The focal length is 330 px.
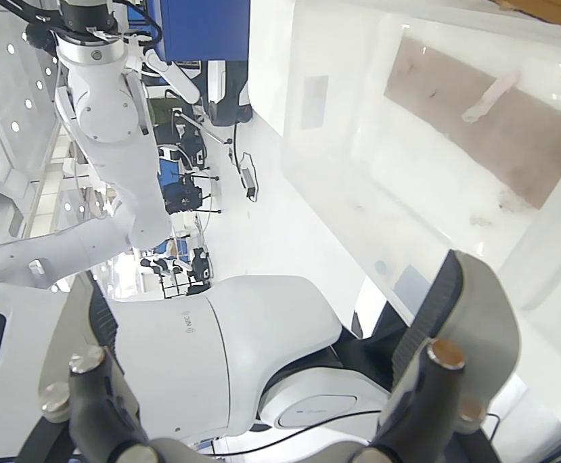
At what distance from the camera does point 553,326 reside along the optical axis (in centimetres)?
25.1

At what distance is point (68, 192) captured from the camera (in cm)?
544.9

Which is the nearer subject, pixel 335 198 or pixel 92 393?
pixel 92 393

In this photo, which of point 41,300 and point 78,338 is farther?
point 41,300

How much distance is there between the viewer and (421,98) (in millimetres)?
333

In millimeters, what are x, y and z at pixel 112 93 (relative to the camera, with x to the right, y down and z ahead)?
(-205, -173, 395)

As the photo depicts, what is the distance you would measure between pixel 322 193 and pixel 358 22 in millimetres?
202

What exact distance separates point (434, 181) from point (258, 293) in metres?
0.30

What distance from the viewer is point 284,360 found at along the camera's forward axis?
1.495 feet

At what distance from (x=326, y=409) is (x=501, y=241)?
0.35 m

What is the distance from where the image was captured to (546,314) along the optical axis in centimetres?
25.5

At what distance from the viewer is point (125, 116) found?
425mm

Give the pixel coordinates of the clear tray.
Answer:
(553, 235)

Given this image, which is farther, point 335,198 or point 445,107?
point 335,198

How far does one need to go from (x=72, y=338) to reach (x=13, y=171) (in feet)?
22.47

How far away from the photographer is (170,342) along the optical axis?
42.9 cm

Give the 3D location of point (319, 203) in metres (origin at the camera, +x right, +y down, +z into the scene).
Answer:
(0.057, -0.036, 0.432)

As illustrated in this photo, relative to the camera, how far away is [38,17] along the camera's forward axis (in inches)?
12.83
